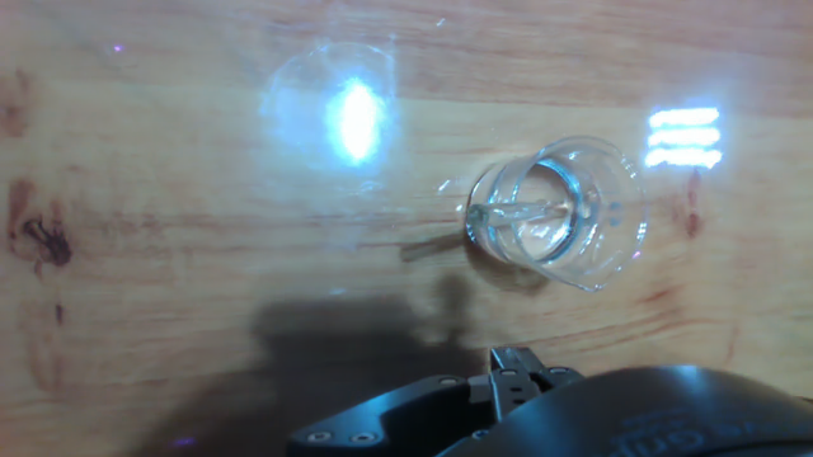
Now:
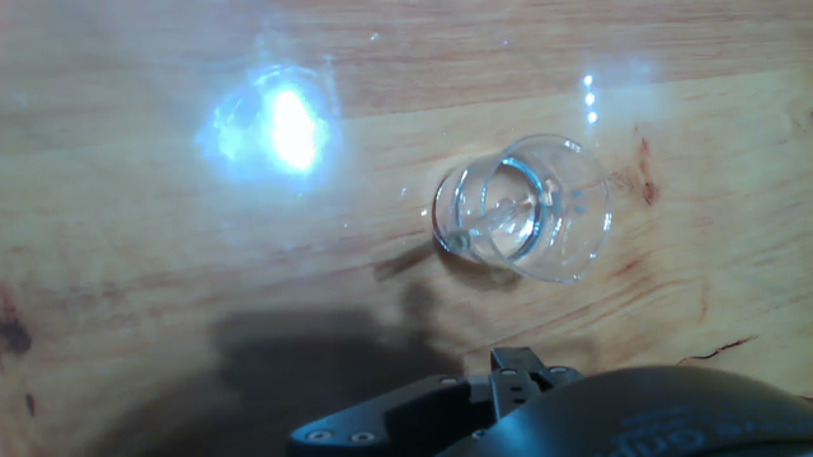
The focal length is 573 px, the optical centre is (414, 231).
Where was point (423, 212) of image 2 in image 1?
[459, 205]
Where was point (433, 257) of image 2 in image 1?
[460, 248]
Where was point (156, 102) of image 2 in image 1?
[224, 53]
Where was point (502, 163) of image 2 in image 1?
[543, 163]
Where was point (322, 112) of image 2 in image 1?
[378, 88]
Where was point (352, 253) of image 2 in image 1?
[383, 229]
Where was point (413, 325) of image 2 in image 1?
[428, 313]
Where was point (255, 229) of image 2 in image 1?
[295, 189]
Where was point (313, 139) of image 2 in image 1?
[367, 114]
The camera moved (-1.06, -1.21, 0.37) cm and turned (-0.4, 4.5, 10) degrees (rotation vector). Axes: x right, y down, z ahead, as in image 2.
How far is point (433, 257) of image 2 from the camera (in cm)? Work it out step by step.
Same point in image 1: (460, 248)
Lens distortion: small
With the camera's turn undone = (460, 248) rotated by (0.4, -4.5, -10) degrees = (417, 240)
Disparity in y = 240 − 257 = -17 px
Pixels from centre = 240 − 231 = 9 px
Depth = (focal length × move down − pixels from centre × move ahead) ÷ disparity = (573 × (-1.21) − 9 × 0.37) ÷ (-17) = (-693.33 − 3.33) ÷ (-17) = -696.66 ÷ (-17) = 41.0 cm
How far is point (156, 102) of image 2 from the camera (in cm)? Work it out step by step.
Same point in image 1: (224, 53)
Lens distortion: small
With the camera's turn undone = (224, 53) rotated by (0.4, -4.5, -10) degrees = (143, 84)
Disparity in y = 84 − 102 = -18 px
Pixels from centre = 84 − 231 = -147 px
Depth = (focal length × move down − pixels from centre × move ahead) ÷ disparity = (573 × (-1.21) − (-147) × 0.37) ÷ (-18) = (-693.33 − (-54.39)) ÷ (-18) = -638.94 ÷ (-18) = 35.5 cm
